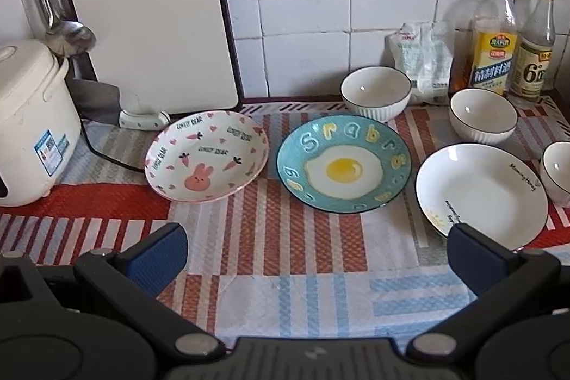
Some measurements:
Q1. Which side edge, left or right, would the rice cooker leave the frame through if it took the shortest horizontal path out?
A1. Left

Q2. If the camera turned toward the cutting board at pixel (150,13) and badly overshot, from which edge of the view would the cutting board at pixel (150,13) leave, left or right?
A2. Right

